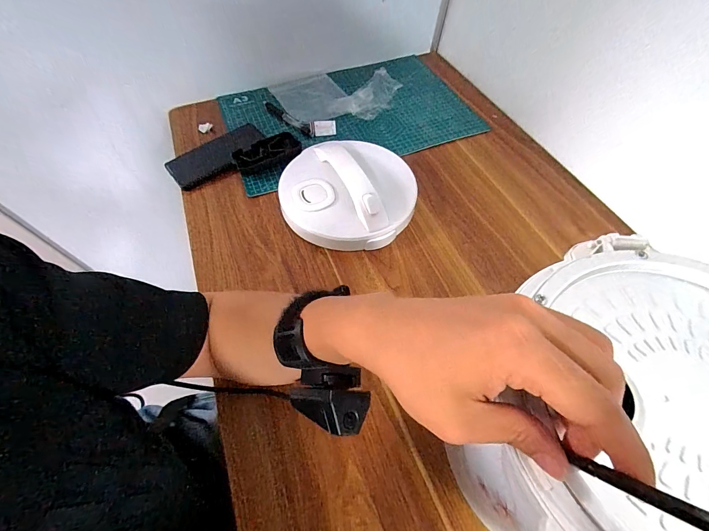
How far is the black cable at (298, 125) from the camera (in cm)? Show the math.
Endpoints: (266, 110), (336, 130)
Actual span: about 13.3 cm
Apparent span = sqrt((336 - 266)^2 + (130 - 110)^2) = 73 px
Focal length: about 330 px
Depth = focal length * actual span / apparent span = 330 * 13.3 / 73 = 60.1 cm
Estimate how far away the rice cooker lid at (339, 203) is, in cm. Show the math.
Endpoints: (277, 196), (417, 196)
Actual span: about 20.6 cm
Apparent span = 417 - 277 = 140 px
Depth = focal length * actual span / apparent span = 330 * 20.6 / 140 = 48.6 cm
